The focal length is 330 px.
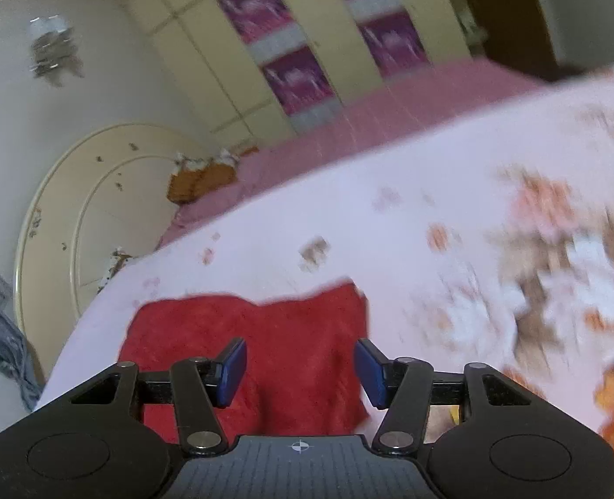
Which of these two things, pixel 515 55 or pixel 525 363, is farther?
pixel 515 55

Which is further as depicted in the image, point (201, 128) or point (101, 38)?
point (201, 128)

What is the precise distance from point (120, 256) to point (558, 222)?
1.27 meters

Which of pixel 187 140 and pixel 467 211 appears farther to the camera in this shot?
pixel 187 140

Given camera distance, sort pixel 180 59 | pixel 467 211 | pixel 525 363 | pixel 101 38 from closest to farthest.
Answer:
pixel 525 363 → pixel 467 211 → pixel 101 38 → pixel 180 59

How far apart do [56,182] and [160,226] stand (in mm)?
572

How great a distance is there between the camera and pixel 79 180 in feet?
3.39

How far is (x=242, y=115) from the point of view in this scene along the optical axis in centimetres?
219.9

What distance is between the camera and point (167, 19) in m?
1.71

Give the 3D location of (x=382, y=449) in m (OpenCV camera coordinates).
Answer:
(0.015, 0.039, 0.054)

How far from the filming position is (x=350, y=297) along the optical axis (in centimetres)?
26.1

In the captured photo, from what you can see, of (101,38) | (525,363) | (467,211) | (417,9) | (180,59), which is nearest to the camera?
(525,363)

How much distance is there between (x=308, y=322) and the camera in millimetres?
245

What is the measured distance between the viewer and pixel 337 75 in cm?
203.3

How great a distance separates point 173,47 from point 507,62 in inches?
107.89

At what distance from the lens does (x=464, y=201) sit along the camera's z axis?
32.7cm

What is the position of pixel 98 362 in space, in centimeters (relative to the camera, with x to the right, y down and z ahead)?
(-33.0, 17.4, 41.6)

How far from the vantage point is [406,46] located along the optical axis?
6.170 ft

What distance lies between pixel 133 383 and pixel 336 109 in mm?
2357

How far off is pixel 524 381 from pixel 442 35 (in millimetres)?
2433

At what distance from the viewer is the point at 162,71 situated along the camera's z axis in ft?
6.20

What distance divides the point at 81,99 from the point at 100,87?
18.4cm

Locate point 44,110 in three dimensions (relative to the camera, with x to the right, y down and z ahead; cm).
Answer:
(-111.1, -61.5, 96.7)
